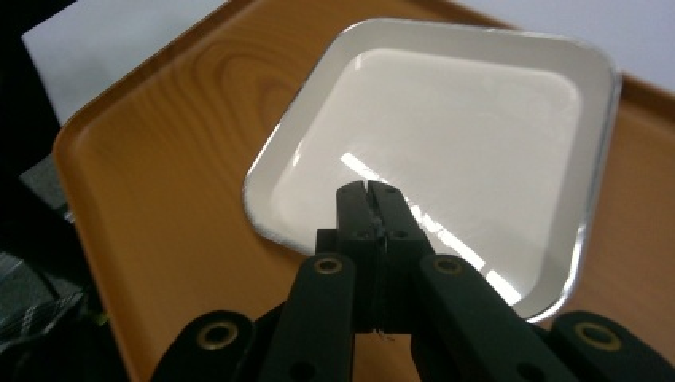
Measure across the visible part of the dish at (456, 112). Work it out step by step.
True span ≈ 16.5 cm
Opposite edges: (292, 104), (596, 192)
Span in the image = √((596 - 292)² + (192 - 104)²) = 316 px
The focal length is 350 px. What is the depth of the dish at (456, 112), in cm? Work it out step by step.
Distance from the camera = focal length × true span / span in the image = 350 × 16.5 / 316 = 18.3 cm
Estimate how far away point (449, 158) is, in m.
0.178
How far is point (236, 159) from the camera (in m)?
0.215
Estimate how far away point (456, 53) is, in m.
0.208
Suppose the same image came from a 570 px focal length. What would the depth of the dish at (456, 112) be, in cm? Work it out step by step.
Distance from the camera = focal length × true span / span in the image = 570 × 16.5 / 316 = 29.8 cm
